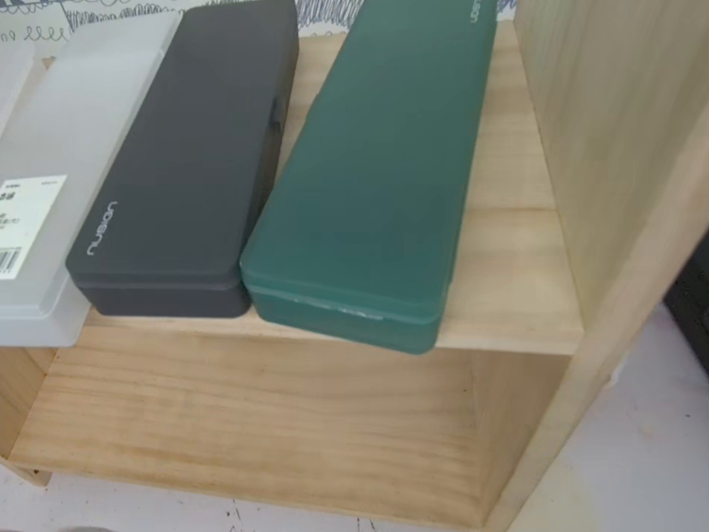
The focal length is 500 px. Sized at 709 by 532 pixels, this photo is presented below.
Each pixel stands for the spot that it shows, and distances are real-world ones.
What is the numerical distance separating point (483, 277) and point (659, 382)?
0.36 metres

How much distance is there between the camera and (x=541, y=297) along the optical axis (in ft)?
0.62

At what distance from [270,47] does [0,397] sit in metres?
0.34

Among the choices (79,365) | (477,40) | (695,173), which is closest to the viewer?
(695,173)

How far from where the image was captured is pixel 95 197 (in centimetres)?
19.7

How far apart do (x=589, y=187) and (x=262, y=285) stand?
0.372ft

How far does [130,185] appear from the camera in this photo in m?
0.20

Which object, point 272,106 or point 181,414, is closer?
point 272,106

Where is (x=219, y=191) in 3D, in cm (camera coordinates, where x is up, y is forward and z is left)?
(2.7, 19.1, 5.4)

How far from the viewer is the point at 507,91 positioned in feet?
0.88

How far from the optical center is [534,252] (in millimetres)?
203

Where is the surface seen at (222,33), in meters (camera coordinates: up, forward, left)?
(0.119, 0.271, 0.074)

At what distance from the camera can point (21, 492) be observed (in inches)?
16.34

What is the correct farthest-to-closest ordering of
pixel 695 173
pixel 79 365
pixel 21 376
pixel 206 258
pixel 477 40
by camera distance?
pixel 79 365 > pixel 21 376 > pixel 477 40 > pixel 206 258 > pixel 695 173

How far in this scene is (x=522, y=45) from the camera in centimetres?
28.7

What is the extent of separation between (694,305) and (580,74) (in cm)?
36.2

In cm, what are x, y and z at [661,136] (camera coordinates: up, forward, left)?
(2.9, 13.7, -7.2)

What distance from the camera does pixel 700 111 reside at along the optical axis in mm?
122

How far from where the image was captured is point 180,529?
398 mm

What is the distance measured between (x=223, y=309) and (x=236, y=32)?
0.531 feet

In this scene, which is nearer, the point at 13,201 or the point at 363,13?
the point at 13,201

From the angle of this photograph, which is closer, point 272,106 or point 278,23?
point 272,106

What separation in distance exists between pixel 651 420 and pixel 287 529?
313mm
